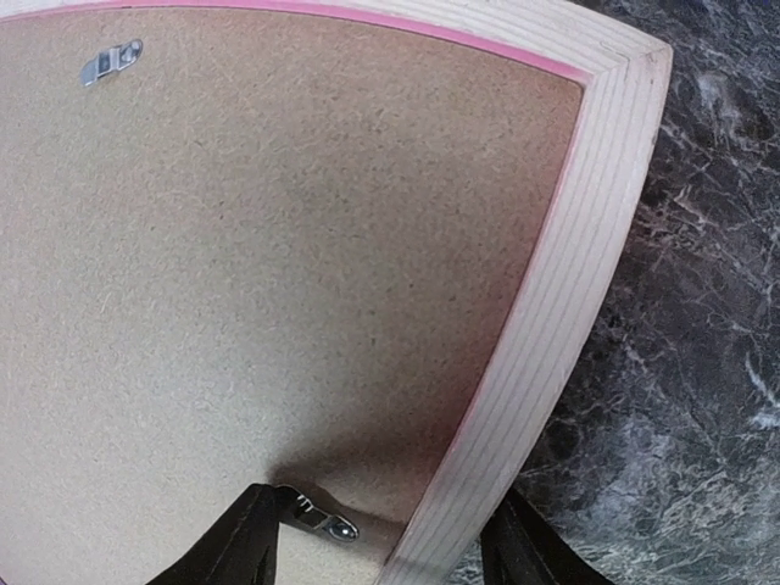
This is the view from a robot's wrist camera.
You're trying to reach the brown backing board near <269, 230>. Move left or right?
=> left
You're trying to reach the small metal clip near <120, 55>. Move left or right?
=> left
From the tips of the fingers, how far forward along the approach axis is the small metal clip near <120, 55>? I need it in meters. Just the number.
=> 0.050
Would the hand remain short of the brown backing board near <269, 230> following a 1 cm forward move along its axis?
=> Yes
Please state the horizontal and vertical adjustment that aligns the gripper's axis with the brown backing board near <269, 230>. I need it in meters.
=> left: 0.025 / up: 0.061
